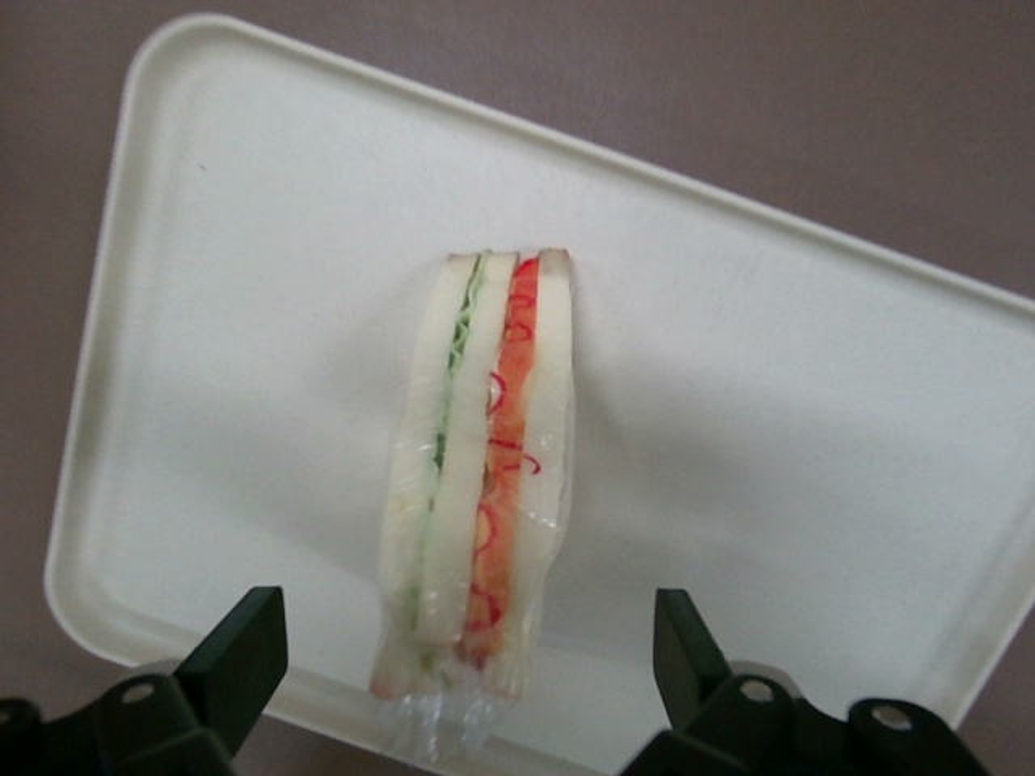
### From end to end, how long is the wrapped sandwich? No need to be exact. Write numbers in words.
fifteen centimetres

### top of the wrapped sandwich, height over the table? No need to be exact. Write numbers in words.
ten centimetres

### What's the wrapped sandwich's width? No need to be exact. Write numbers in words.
five centimetres

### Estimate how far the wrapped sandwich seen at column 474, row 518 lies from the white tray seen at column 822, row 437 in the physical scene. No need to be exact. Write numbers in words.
fifteen centimetres

